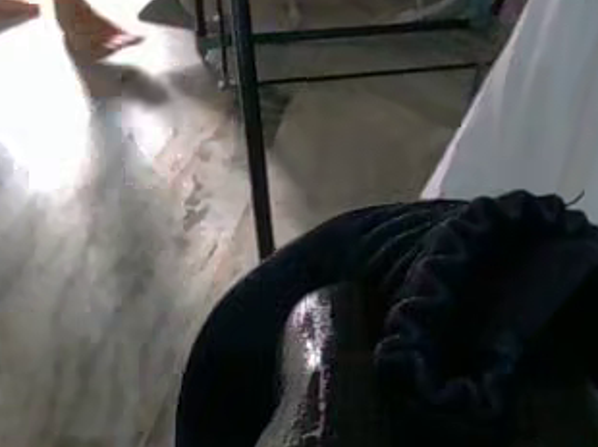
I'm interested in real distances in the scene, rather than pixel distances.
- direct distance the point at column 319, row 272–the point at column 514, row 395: 1.7 in
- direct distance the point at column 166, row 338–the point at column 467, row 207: 36.1 in
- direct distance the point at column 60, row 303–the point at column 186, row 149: 13.1 in
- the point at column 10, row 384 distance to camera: 36.3 in
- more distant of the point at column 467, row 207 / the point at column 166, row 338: the point at column 166, row 338
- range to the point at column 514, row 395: 2.5 in
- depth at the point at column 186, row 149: 48.3 in
